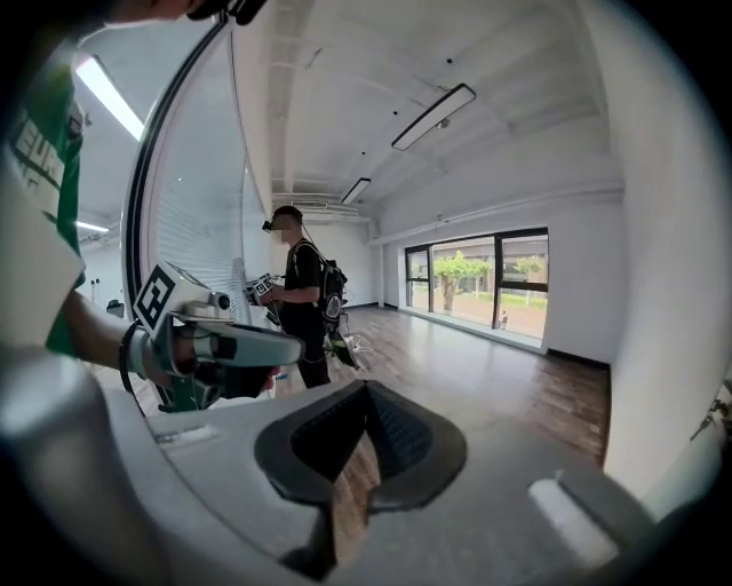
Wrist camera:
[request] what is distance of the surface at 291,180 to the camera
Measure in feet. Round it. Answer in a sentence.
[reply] I'd say 10 feet.
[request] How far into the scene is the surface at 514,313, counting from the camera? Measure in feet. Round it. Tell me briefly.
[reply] Maybe 7 feet.
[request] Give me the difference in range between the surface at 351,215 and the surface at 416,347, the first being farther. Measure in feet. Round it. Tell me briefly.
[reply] Approximately 6 feet.
